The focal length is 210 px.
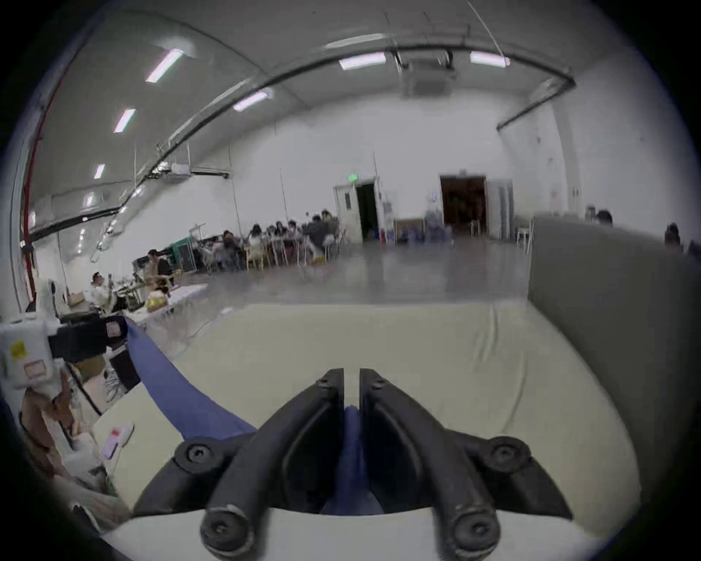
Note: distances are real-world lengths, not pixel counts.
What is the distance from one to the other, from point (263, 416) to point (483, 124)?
8318 millimetres

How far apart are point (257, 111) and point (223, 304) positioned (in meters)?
6.583

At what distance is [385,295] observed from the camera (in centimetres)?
277.5

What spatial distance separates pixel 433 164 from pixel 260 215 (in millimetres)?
6533

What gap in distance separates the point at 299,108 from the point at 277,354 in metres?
7.431

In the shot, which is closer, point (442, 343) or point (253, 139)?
point (442, 343)

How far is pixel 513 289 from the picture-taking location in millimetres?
2333

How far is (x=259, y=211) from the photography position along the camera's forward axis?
7.348 metres

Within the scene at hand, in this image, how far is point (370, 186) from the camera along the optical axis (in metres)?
6.423

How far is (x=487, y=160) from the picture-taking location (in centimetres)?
504.0

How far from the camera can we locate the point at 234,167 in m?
6.938

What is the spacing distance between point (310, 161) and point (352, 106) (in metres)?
2.469

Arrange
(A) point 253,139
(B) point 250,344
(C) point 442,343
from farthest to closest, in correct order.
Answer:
(A) point 253,139 → (B) point 250,344 → (C) point 442,343

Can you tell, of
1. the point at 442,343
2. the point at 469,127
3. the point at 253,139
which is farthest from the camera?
the point at 253,139

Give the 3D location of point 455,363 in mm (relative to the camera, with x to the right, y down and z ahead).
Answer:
(386, 307, 664)

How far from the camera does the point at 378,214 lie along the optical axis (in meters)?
6.500

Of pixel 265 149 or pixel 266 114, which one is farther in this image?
pixel 265 149

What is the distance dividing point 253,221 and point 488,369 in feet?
28.283

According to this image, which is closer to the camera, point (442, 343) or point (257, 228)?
point (442, 343)

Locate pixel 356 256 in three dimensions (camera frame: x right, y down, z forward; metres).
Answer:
(0.163, -0.593, 5.162)

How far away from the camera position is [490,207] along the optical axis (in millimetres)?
5276

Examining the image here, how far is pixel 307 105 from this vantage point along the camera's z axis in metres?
5.443

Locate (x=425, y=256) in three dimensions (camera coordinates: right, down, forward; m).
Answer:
(1.702, -0.542, 4.459)
